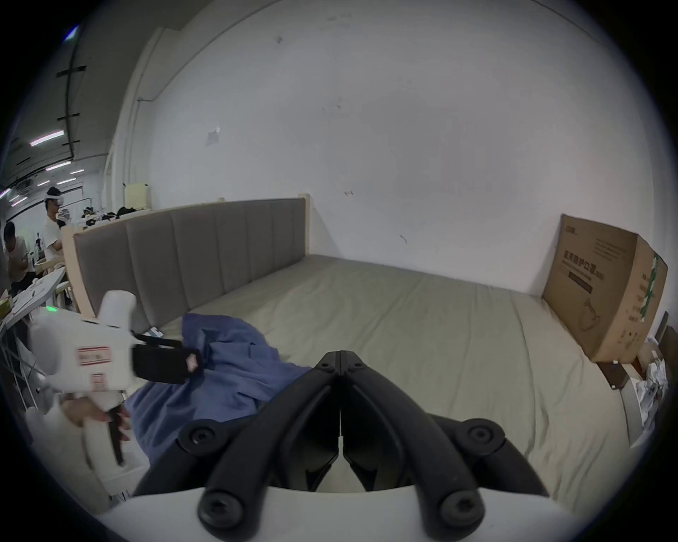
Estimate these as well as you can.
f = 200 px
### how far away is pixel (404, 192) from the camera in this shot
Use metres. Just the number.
0.972

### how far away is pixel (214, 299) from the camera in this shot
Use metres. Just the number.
0.667

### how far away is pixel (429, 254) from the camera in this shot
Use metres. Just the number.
1.016

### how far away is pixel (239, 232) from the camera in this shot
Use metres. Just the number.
0.742

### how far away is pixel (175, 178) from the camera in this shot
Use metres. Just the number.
1.848

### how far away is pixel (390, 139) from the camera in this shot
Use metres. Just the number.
0.904

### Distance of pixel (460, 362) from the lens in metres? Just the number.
0.421

